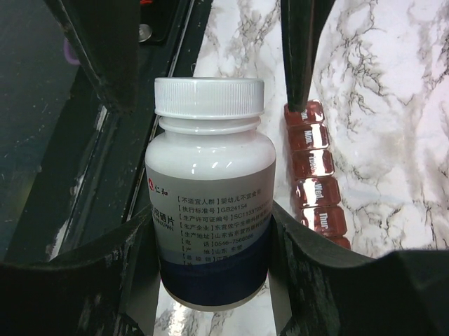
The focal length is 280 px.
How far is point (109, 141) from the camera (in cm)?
33.3
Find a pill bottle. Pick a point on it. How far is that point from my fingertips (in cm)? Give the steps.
Where the fingertips would meet: at (215, 205), depth ≈ 14.9 cm
Pill bottle: at (211, 164), depth ≈ 8.7 cm
Ahead = object depth - fingertip depth = 8.7 - 14.9 = -6.2 cm
Right of the fingertips ≈ 0.1 cm
Down from the fingertips ≈ -2.1 cm
Distance = √(ahead² + right² + down²) = √((-6.2)² + 0.1² + (-2.1)²) = 6.5 cm
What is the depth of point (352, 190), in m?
0.282
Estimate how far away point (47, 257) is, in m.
0.296
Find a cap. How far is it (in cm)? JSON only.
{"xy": [183, 98], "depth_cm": 8.4}
